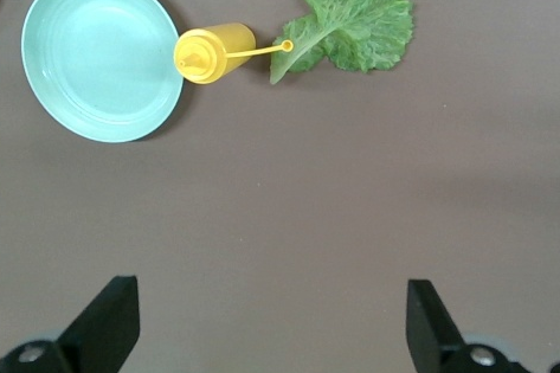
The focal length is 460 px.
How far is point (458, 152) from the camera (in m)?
0.534
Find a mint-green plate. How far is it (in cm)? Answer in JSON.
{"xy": [100, 38], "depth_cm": 54.5}
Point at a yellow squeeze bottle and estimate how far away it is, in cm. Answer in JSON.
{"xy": [207, 52], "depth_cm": 38.4}
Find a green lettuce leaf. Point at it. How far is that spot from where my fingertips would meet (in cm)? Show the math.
Where the fingertips would meet: pixel (277, 289), depth ≈ 16.4 cm
Green lettuce leaf: pixel (358, 26), depth ≈ 49.3 cm
Ahead = object depth - fingertip depth = 49.3 - 16.4 = 32.9 cm
Right of the fingertips ≈ 6.5 cm
Down from the fingertips ≈ -16.3 cm
Distance = sqrt(ahead^2 + right^2 + down^2) = sqrt(32.9^2 + 6.5^2 + (-16.3)^2) = 37.3 cm
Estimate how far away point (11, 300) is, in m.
0.669
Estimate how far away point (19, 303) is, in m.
0.669
